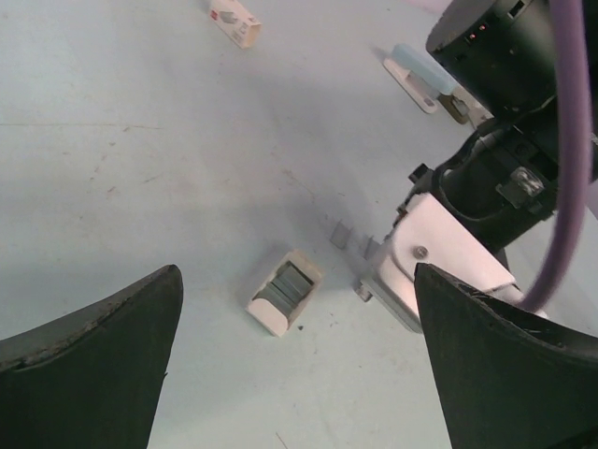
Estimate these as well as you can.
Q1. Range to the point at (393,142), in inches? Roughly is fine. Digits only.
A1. 19

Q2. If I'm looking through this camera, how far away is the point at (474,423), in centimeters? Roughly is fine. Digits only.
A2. 10

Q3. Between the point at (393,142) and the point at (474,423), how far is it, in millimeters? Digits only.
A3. 419

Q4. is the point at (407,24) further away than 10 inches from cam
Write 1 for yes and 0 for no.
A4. 1

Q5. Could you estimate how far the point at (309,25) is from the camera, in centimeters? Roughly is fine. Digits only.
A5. 54

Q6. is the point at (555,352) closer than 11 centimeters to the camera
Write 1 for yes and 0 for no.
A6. 1

